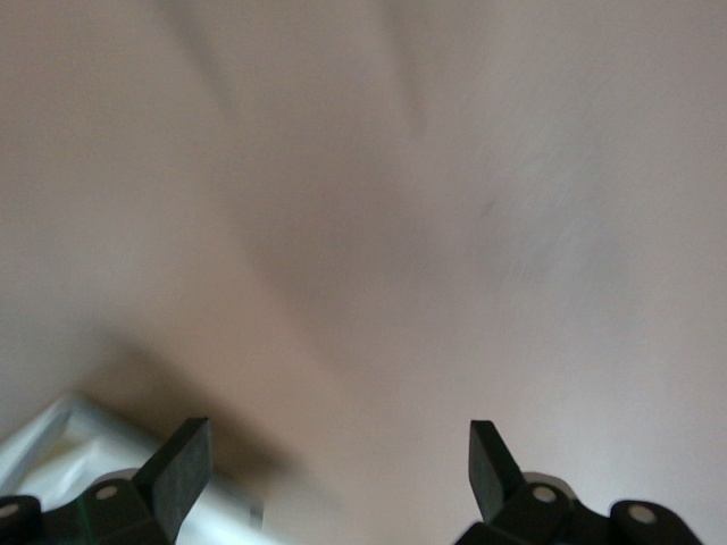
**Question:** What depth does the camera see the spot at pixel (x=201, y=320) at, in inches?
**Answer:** 13.5 inches.

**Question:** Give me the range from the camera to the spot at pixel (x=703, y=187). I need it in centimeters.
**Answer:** 22.2 centimeters.

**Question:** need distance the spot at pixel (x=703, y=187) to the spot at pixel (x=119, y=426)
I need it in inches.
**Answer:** 21.4 inches.

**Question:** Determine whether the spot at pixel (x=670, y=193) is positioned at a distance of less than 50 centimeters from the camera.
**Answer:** Yes.

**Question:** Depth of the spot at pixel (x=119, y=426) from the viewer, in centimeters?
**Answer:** 47.1 centimeters.

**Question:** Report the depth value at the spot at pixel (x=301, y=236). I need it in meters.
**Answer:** 0.279 meters.

